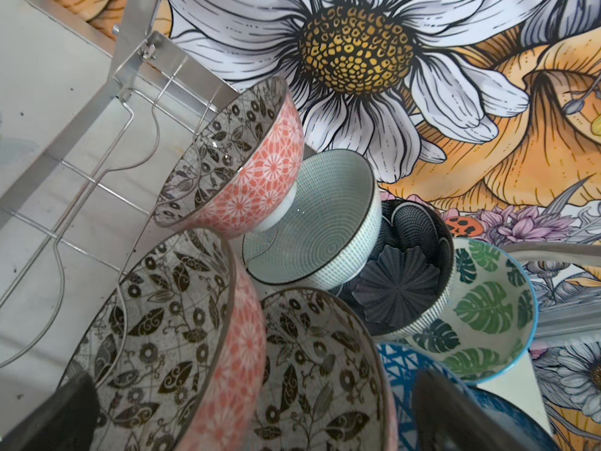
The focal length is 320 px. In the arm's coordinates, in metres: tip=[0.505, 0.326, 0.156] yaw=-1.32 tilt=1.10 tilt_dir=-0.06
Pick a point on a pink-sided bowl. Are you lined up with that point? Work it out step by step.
Pink-sided bowl: pixel (227, 190)
Spot straight below the gripper: (234, 391)
Error right in the image ≈ 0.004 m
Error up in the image ≈ 0.084 m
Image right, in the arm's axes = (cos(yaw), sin(yaw)) = (cos(-1.32), sin(-1.32)) = (0.248, -0.969)
Image up, in the arm's axes = (-sin(yaw), cos(yaw)) = (0.969, 0.248)
Move = error right × image right + error up × image up = 0.004 × (0.248, -0.969) + 0.084 × (0.969, 0.248) = (0.082, 0.017) m
Target = tip + move = (0.505, 0.326) + (0.082, 0.017) = (0.587, 0.343) m
Distance to move = √(0.082² + 0.017²) = 0.084 m
Lined up (within 0.02 m)? 0.084 ≥ 0.02, so no
